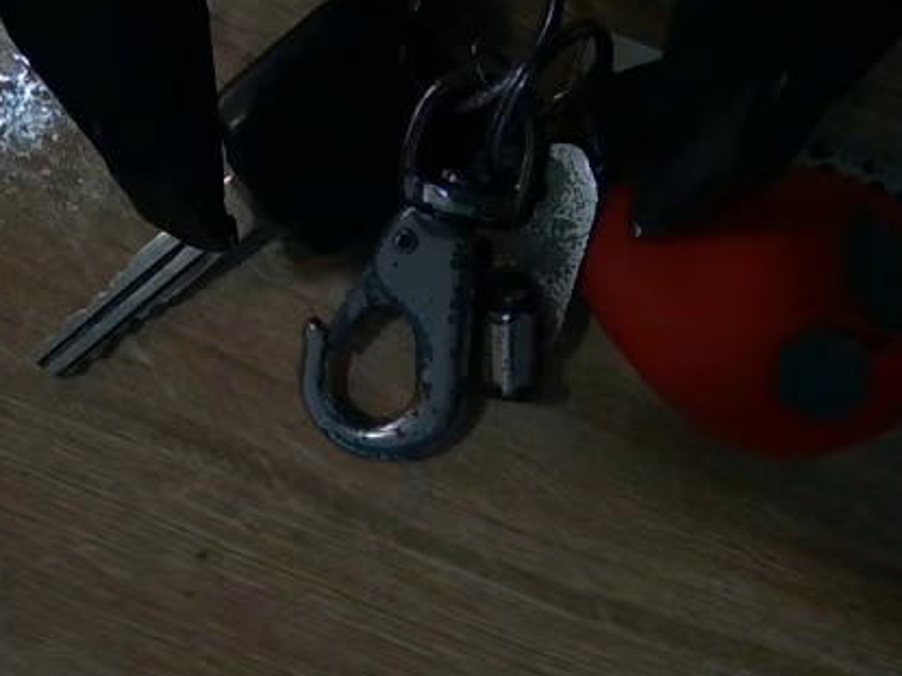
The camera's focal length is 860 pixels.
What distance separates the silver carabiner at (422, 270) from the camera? approximately 11.5 cm
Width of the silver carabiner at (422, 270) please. approximately 2.4 cm
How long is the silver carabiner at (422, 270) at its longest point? approximately 3.4 cm
